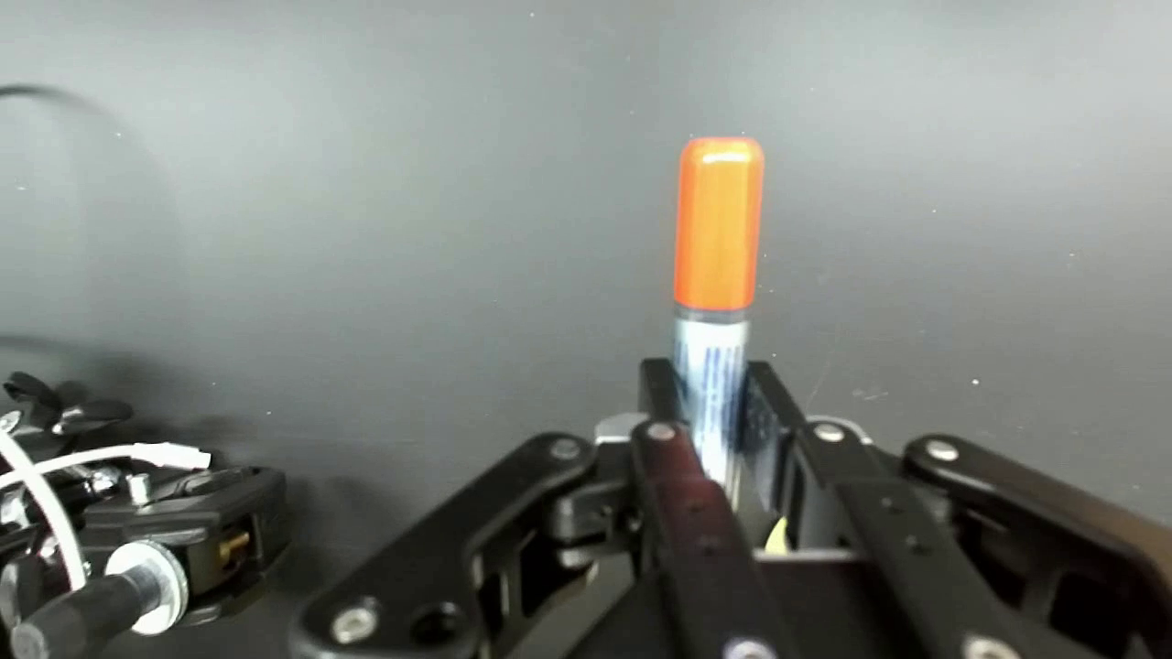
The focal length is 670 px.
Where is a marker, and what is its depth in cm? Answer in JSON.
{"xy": [721, 161], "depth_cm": 14.5}
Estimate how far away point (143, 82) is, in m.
0.344
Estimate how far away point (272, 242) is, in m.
0.346
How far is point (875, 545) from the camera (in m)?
0.090
